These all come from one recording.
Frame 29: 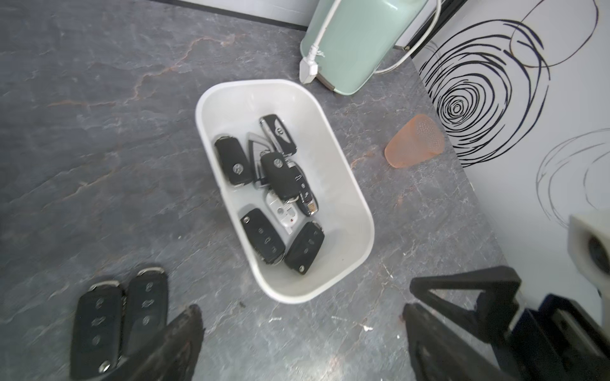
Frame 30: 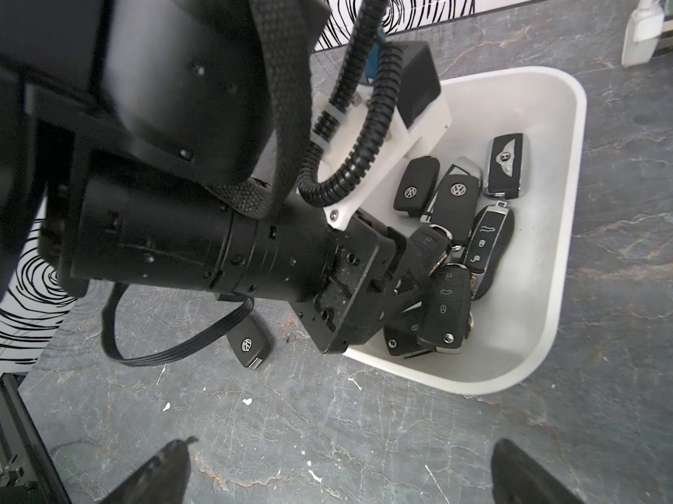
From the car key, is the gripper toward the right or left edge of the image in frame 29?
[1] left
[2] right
[2]

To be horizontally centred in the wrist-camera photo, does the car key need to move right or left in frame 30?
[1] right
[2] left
[2]

